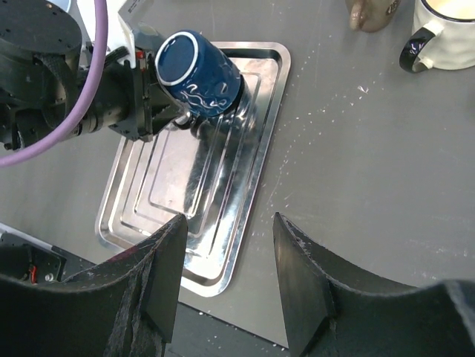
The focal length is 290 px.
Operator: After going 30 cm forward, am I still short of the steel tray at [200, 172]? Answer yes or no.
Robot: no
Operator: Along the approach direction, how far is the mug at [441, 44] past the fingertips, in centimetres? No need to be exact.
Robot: 19 cm
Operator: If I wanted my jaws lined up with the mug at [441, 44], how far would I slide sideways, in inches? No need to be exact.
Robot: 8 in right
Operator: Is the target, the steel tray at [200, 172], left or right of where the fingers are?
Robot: left
